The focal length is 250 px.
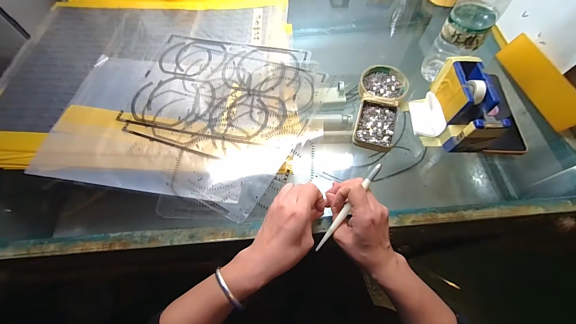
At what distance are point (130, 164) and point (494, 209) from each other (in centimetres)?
55.2

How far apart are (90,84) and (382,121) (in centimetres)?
54.0

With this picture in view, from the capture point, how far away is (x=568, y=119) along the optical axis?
0.408m

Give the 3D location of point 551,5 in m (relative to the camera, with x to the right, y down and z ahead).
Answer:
(0.458, -0.271, 0.437)

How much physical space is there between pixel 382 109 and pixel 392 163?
8.09 inches

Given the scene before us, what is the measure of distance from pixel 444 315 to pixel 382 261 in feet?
0.321

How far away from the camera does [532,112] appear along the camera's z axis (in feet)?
1.534

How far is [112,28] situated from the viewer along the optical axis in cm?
55.7

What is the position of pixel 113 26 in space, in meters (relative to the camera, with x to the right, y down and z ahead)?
(-0.388, -0.301, 0.560)

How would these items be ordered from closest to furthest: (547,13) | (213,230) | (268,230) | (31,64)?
(268,230) < (213,230) < (547,13) < (31,64)

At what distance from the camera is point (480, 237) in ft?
3.132

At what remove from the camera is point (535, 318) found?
92.2 centimetres

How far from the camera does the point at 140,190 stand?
14.75 inches

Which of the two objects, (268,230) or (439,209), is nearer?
(268,230)

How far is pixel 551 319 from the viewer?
2.942 feet

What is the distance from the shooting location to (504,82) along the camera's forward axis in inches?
20.85

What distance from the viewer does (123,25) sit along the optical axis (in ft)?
1.840

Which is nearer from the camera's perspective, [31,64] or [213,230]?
[213,230]

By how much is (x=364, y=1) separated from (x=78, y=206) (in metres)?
0.832

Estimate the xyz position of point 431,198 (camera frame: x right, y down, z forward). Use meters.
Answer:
(0.313, 0.079, 0.551)

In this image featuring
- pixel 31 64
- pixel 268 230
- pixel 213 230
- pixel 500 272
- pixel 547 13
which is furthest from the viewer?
pixel 500 272

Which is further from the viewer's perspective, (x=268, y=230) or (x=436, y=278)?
(x=436, y=278)

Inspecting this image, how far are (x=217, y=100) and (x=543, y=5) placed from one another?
23.85 inches
